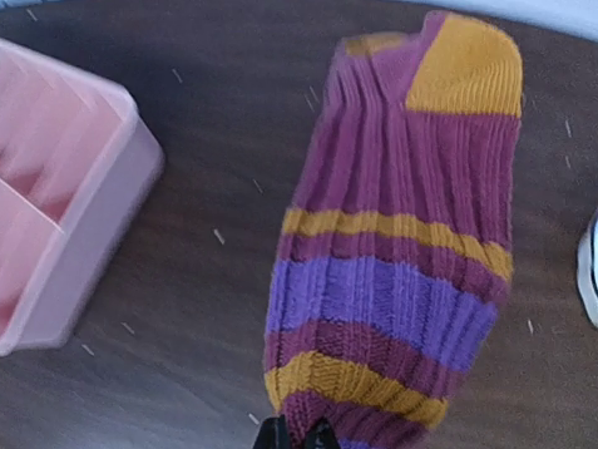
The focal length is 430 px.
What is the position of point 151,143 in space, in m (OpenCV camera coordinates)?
(-0.129, -0.070, 0.350)

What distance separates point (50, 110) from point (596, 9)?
0.591 m

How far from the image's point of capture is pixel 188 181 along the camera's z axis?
0.362m

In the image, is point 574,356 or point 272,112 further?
point 272,112

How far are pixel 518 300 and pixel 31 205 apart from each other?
40.7 cm

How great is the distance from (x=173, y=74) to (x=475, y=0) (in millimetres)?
328

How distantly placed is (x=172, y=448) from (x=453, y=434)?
0.724 feet

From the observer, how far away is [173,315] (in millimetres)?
332

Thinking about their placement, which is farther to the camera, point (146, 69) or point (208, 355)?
point (146, 69)

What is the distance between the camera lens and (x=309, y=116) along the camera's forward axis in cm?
36.5

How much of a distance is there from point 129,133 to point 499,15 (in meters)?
0.381

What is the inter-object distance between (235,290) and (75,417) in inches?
7.51

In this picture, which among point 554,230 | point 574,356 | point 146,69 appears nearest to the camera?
point 574,356

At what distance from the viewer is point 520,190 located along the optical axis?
326 millimetres

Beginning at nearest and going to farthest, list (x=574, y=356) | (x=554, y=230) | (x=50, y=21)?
(x=574, y=356), (x=554, y=230), (x=50, y=21)

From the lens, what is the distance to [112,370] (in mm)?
325

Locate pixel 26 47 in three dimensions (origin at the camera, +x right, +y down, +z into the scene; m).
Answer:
(-0.359, -0.231, 0.446)

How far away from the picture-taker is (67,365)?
12.98 inches

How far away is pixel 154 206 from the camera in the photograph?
0.359 metres

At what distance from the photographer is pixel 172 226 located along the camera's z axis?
35.2cm

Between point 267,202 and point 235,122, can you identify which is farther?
point 235,122

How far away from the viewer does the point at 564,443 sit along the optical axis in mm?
266

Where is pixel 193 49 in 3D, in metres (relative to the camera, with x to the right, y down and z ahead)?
(-0.108, -0.179, 0.402)
